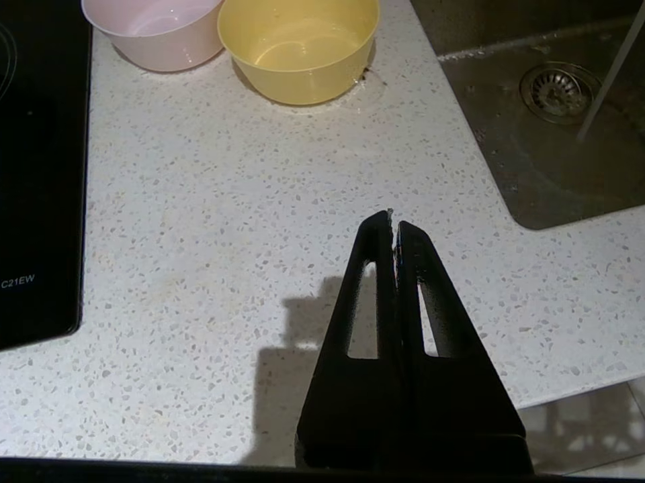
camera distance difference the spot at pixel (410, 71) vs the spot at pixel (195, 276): 62 millimeters
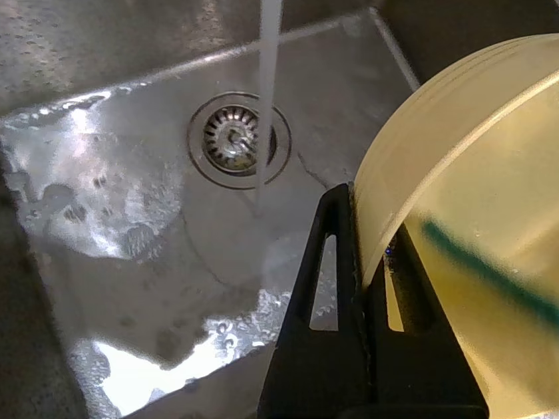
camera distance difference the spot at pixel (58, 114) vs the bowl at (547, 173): 348 millimeters
